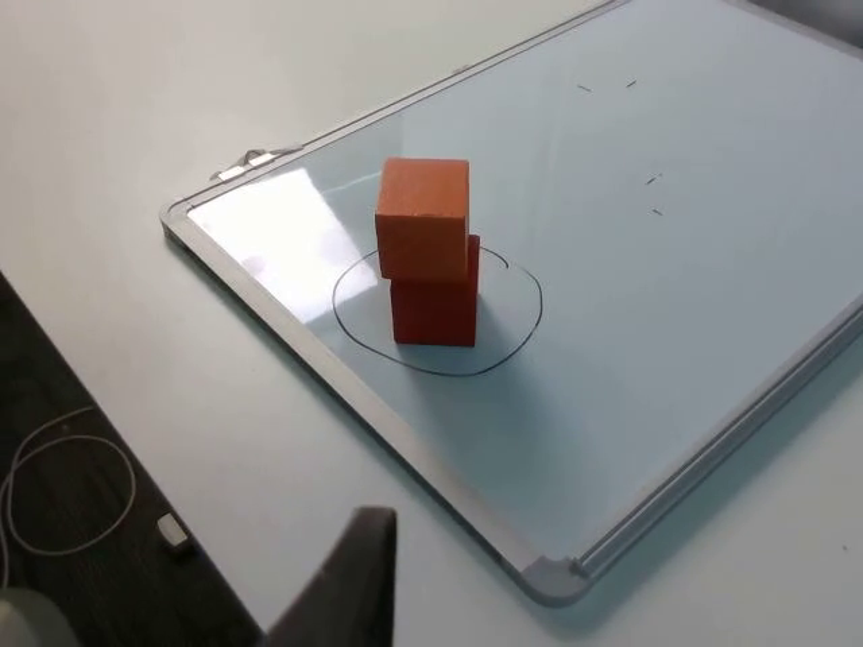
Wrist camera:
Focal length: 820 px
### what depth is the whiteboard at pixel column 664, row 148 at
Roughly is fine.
64 cm

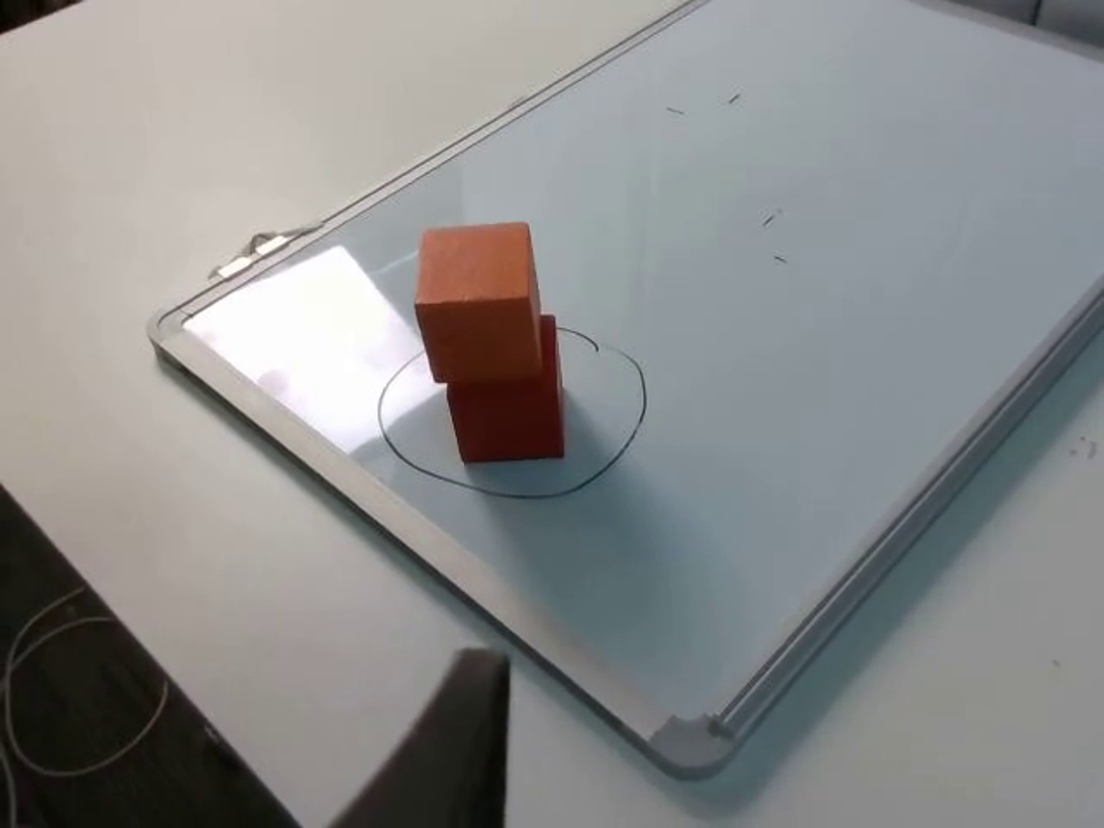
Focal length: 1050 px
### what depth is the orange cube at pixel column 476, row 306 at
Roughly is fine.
43 cm

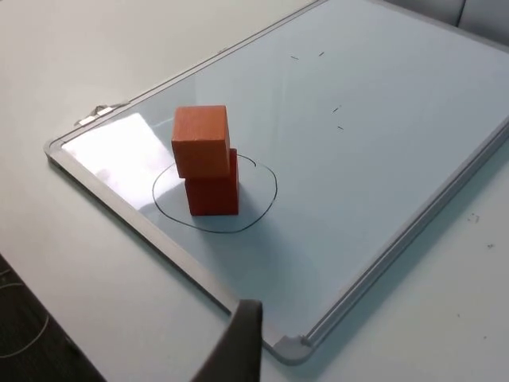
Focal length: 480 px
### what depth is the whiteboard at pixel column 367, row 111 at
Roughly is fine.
61 cm

